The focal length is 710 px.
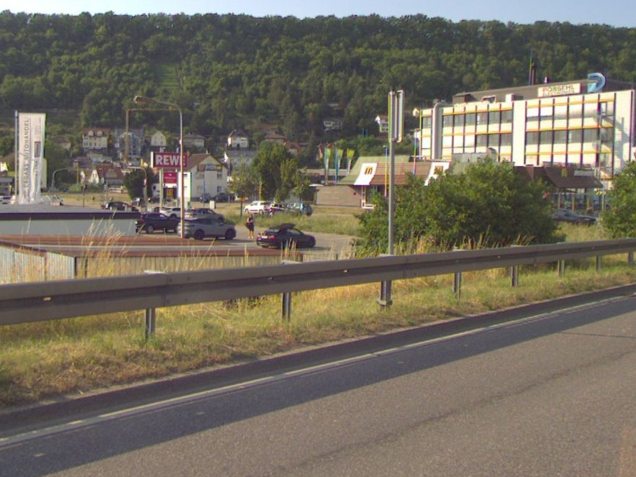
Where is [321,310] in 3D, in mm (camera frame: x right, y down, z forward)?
(16, 843, 8972)

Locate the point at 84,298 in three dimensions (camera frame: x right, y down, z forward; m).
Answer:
(-1.91, 0.48, 5.66)

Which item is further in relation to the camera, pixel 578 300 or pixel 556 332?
pixel 578 300

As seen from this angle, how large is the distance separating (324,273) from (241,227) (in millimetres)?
55967

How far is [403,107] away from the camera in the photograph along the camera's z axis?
9.54 metres

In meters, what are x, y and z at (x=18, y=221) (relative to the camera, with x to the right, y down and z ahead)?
(-8.93, -0.47, 20.22)

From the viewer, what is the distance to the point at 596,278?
13.9 meters

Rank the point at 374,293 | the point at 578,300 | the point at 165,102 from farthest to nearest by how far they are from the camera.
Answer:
1. the point at 165,102
2. the point at 578,300
3. the point at 374,293

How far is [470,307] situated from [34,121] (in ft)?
84.6

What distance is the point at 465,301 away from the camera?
34.0 ft

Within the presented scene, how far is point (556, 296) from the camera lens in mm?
11756

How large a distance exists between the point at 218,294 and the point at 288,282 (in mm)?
1039

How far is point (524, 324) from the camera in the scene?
9.75 metres

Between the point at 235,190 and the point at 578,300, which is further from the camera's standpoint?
the point at 235,190

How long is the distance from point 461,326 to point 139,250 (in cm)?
733

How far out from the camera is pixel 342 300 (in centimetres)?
1036

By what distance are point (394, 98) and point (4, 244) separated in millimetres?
9470

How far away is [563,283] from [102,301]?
9.38m

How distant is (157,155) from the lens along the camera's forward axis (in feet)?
244

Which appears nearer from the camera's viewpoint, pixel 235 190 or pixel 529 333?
pixel 529 333

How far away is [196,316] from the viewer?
8.37 metres

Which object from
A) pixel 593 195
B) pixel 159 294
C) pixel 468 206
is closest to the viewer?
pixel 159 294

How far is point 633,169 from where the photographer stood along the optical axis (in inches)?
1330
